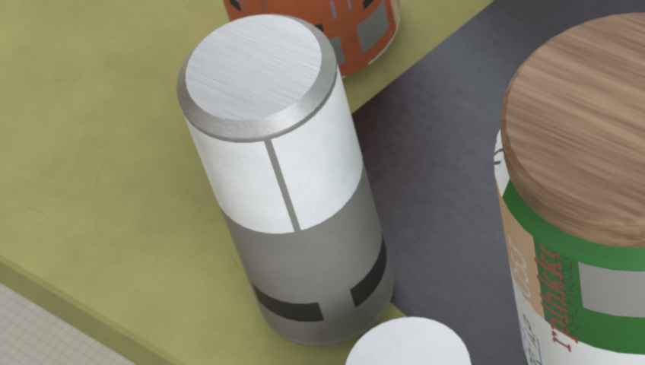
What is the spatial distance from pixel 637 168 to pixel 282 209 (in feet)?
0.435

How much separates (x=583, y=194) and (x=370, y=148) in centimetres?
22.0

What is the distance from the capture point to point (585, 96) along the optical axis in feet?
1.585

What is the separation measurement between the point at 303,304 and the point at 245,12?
140 mm

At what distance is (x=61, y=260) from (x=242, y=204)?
0.476 ft

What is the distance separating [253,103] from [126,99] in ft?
0.678

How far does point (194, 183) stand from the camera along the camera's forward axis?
0.681m

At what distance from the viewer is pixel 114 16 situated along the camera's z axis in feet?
2.459

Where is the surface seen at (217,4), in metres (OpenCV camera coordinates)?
(-0.048, -0.081, 0.742)

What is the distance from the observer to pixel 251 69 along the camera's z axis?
1.737 feet

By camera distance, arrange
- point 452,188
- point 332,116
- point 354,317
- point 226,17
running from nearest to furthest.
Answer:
point 332,116
point 354,317
point 452,188
point 226,17

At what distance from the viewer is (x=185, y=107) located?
1.735 feet

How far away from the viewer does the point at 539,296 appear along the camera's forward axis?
507 mm

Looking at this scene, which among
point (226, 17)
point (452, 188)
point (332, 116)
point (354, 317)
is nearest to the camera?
point (332, 116)

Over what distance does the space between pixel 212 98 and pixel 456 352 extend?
0.122 meters

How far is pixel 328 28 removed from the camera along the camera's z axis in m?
0.669

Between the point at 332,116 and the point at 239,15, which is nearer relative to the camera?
the point at 332,116

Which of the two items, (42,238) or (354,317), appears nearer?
(354,317)

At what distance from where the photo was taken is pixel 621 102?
479 millimetres

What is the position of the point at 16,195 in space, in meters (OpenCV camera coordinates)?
(-0.130, 0.005, 0.695)

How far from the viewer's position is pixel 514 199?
0.487 meters

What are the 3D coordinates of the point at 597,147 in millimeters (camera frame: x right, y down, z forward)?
(79, -10, 471)
